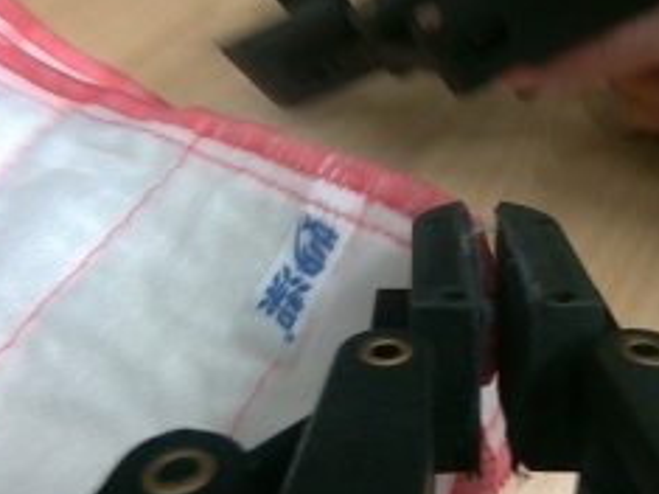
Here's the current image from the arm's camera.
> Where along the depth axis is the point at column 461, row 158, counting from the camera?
About 19.7 cm.
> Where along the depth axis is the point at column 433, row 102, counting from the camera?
About 20.9 cm.
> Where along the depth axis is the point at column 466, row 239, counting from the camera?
About 9.7 cm.
